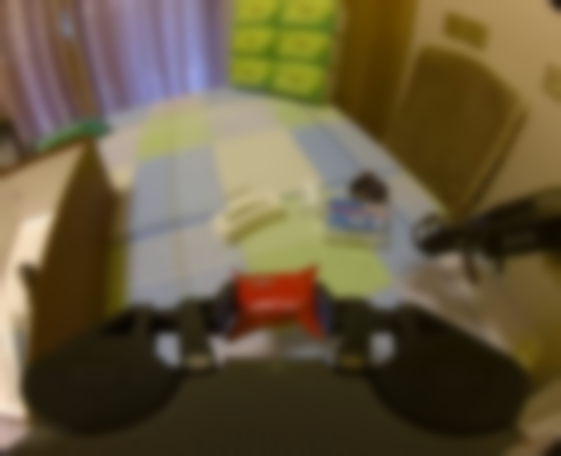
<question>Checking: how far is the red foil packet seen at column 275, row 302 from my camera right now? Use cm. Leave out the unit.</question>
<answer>12.9</answer>
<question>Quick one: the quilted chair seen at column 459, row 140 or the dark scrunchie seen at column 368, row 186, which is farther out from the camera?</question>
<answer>quilted chair</answer>
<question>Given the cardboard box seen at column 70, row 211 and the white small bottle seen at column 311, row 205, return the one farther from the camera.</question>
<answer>white small bottle</answer>
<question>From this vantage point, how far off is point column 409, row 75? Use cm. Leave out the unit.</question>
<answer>71.4</answer>
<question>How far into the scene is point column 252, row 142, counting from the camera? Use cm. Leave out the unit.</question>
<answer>45.1</answer>
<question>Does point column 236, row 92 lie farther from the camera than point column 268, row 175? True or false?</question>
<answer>True</answer>
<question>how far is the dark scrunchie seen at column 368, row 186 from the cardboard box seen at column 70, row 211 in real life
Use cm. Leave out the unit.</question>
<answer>36.1</answer>
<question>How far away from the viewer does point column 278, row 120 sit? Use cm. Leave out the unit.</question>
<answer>50.7</answer>
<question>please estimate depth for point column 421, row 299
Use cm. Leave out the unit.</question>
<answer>25.7</answer>
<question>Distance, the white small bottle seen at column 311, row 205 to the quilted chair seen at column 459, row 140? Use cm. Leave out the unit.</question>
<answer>62.8</answer>
